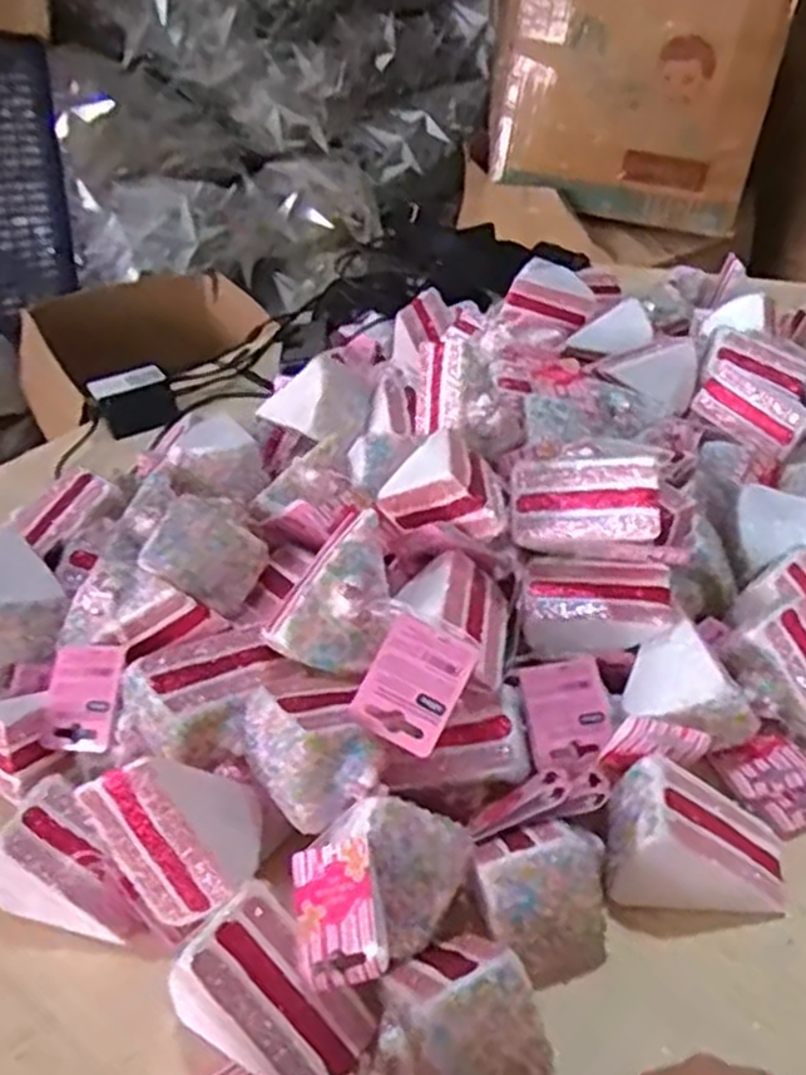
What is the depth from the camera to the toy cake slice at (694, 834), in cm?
44.8
